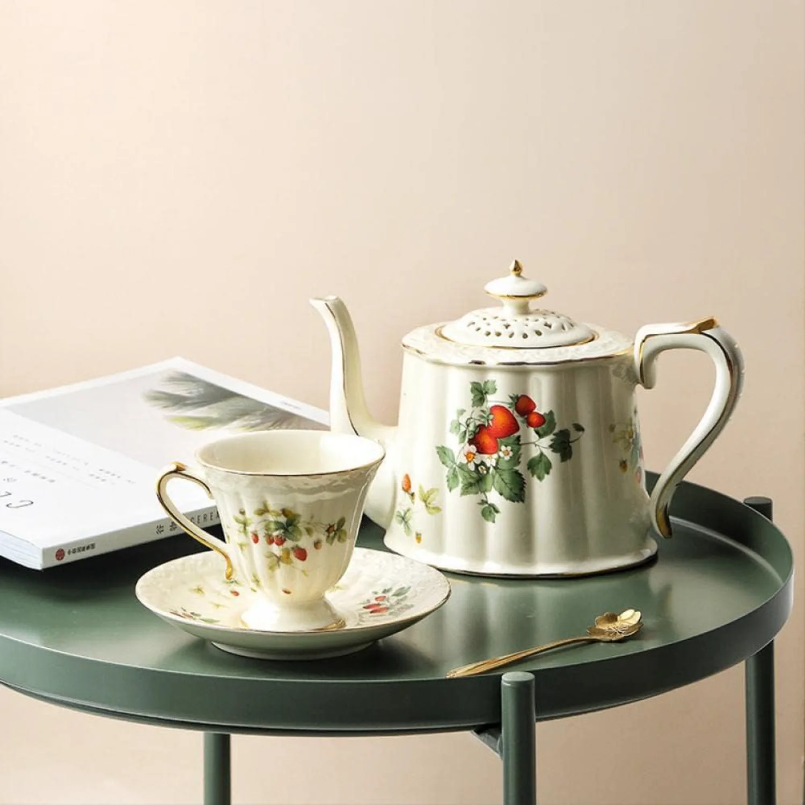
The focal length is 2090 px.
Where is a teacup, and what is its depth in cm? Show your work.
Pixel: (283, 517)
Opposite edges: (268, 431), (304, 629)
Span in pixels = sqrt((304 - 268)**2 + (629 - 431)**2) = 201 px
True span ~ 9.4 cm
Distance = focal length * true span / span in pixels = 2090 * 9.4 / 201 = 97.7 cm
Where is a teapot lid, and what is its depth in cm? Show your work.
Pixel: (517, 320)
Opposite edges: (444, 324), (594, 333)
Span in pixels = sqrt((594 - 444)**2 + (333 - 324)**2) = 150 px
True span ~ 7.8 cm
Distance = focal length * true span / span in pixels = 2090 * 7.8 / 150 = 108.7 cm
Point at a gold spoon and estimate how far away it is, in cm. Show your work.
Pixel: (595, 632)
Opposite edges: (447, 677), (639, 619)
Span in pixels = sqrt((639 - 447)**2 + (677 - 619)**2) = 201 px
True span ~ 9.5 cm
Distance = focal length * true span / span in pixels = 2090 * 9.5 / 201 = 98.8 cm
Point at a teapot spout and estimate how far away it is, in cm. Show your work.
Pixel: (357, 404)
Opposite edges: (326, 296), (387, 526)
Span in pixels = sqrt((387 - 326)**2 + (526 - 296)**2) = 238 px
True span ~ 13.0 cm
Distance = focal length * true span / span in pixels = 2090 * 13.0 / 238 = 114.2 cm
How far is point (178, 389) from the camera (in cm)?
129.1
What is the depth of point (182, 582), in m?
1.029
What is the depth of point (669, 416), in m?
1.482
